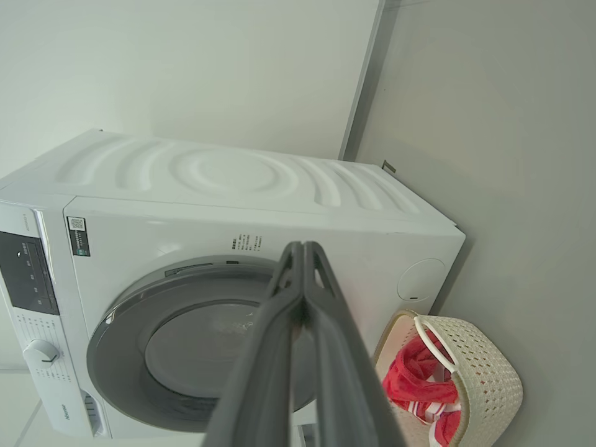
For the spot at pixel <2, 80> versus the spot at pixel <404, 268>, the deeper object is the spot at pixel <2, 80>.
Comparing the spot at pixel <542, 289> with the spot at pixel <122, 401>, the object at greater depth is the spot at pixel <122, 401>.
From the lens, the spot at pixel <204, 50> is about 0.855 m away.
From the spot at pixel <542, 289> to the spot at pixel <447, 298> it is 0.197 m.
